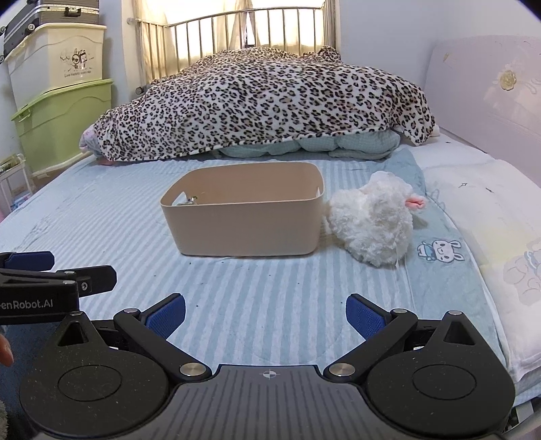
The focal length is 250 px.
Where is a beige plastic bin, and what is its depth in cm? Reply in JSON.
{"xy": [243, 220], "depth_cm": 40.0}
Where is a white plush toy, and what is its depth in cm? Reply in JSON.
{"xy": [372, 220], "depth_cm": 39.0}
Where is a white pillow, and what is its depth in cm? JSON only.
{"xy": [484, 210], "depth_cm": 41.4}
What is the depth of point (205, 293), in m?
0.39
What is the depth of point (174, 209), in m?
0.40
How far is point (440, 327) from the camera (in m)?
0.07
